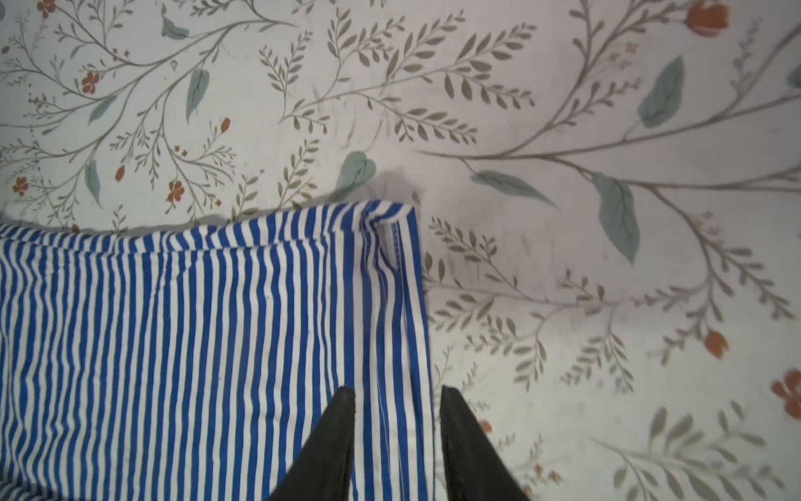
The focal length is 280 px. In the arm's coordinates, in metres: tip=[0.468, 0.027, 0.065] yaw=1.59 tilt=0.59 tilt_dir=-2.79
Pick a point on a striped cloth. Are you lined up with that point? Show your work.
Striped cloth: pixel (182, 347)
Where the gripper would land: (416, 357)
Gap right in the picture ~ -0.145 m
Gap up in the picture ~ -0.001 m
Picture right, in the arm's axes = (cos(yaw), sin(yaw)) = (cos(1.59), sin(1.59)) = (-0.019, 1.000)
Picture up, in the arm's axes = (-sin(yaw), cos(yaw)) = (-1.000, -0.019)
Move = gap right * picture right + gap up * picture up = -0.145 * (-0.019, 1.000) + (-0.001) * (-1.000, -0.019) = (0.004, -0.145) m
Goal = tip + move = (0.468, 0.027) + (0.004, -0.145) = (0.472, -0.118) m
Length of the move = sqrt(0.004**2 + (-0.145)**2) = 0.145 m
Lined up (within 0.02 m)? 0.145 >= 0.02, so no
